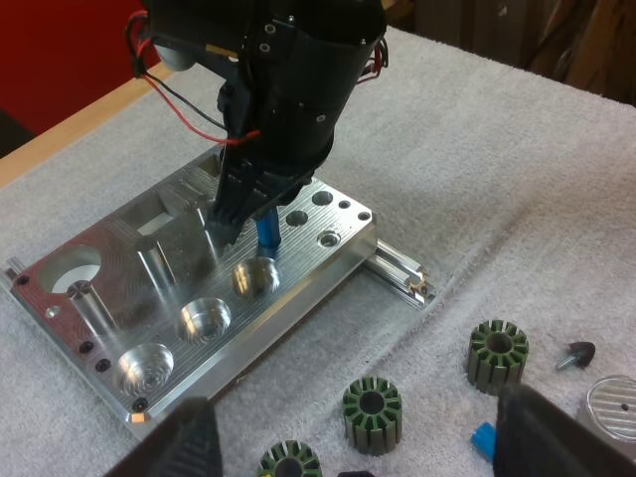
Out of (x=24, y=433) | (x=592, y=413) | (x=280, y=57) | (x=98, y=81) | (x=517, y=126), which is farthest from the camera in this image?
(x=98, y=81)

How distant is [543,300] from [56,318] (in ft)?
1.191

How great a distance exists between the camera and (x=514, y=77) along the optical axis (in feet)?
2.207

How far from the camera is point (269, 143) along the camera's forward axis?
33.0 centimetres

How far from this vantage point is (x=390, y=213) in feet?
1.799

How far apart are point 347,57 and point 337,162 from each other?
320mm

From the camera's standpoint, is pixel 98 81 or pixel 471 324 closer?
pixel 471 324

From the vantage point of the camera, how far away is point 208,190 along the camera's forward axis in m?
0.512

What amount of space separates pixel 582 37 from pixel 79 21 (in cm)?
83.7

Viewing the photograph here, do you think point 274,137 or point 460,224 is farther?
point 460,224

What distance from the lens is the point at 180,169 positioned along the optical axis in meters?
0.529

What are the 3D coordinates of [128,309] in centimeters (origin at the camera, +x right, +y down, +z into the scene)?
(-14.4, 4.2, 43.4)

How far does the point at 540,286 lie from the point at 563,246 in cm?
4.9

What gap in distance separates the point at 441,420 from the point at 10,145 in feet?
2.769

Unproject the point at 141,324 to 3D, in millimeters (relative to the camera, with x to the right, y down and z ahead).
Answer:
(-132, 52, 425)

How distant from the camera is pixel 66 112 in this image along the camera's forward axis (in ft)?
3.311

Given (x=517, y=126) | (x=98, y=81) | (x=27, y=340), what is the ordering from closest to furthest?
(x=27, y=340)
(x=517, y=126)
(x=98, y=81)

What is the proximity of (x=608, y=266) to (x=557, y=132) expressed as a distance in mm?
172

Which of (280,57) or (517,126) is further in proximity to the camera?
(517,126)

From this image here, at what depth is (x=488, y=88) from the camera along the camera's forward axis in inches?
26.05

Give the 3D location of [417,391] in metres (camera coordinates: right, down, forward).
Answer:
(0.062, 0.100, 0.431)

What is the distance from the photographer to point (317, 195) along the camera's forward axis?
49.4 centimetres

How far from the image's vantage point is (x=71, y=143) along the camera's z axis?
65.0 centimetres
